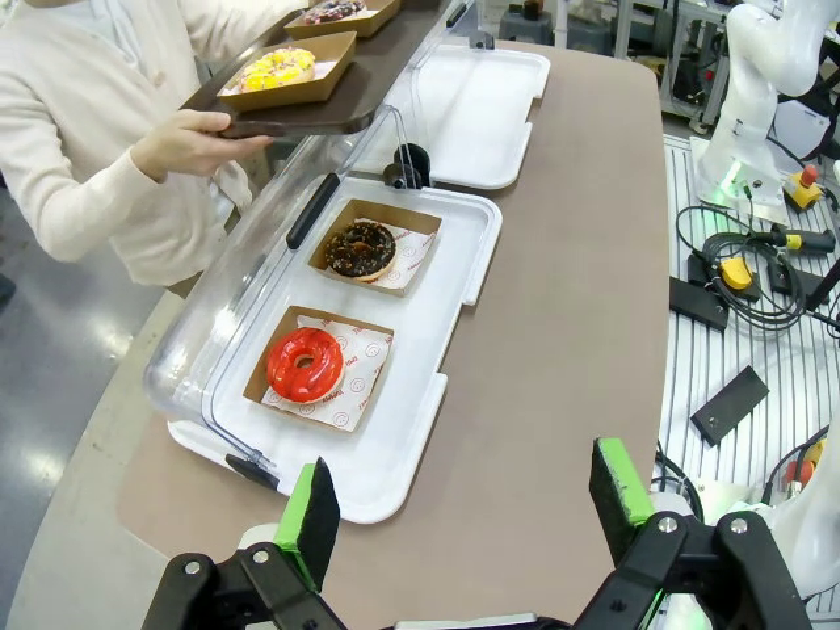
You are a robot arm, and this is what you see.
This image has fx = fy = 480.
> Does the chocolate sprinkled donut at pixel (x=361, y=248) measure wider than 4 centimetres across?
Yes.
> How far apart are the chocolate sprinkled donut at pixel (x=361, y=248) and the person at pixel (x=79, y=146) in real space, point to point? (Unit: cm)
approx 44.0 centimetres
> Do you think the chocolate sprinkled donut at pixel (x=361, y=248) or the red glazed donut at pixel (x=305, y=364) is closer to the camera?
The red glazed donut, by the look of it.
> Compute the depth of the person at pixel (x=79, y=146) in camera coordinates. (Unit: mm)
Approximately 513 millimetres.
